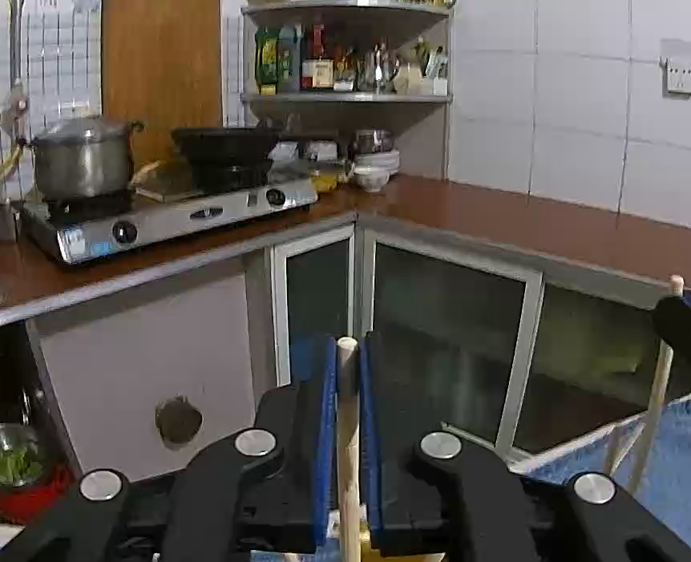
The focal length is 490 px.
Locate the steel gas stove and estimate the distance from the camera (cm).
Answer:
(171, 218), 102.1 cm

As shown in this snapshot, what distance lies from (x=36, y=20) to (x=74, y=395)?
997 mm

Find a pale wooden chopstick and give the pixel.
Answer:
[351,519]

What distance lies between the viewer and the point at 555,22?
133.6cm

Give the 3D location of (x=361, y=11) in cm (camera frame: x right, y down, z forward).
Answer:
(5.3, -89.5, 148.1)

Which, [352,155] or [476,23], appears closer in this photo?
[476,23]

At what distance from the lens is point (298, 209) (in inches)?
52.87

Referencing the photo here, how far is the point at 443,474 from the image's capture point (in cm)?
7.6

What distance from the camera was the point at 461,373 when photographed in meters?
1.327

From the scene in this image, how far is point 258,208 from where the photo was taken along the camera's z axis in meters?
1.198

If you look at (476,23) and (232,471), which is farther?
(476,23)

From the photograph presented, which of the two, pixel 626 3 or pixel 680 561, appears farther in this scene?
pixel 626 3

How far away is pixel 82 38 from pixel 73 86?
0.147 meters

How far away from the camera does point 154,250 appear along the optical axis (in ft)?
3.328

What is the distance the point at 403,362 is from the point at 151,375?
2.389 ft

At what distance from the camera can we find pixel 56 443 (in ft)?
2.925

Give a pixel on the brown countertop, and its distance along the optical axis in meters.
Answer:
(547, 222), 1.285 meters

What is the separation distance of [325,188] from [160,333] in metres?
0.710

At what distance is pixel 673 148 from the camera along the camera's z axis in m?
1.218

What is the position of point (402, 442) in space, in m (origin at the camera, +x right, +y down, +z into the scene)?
(0.010, 0.030, 0.087)
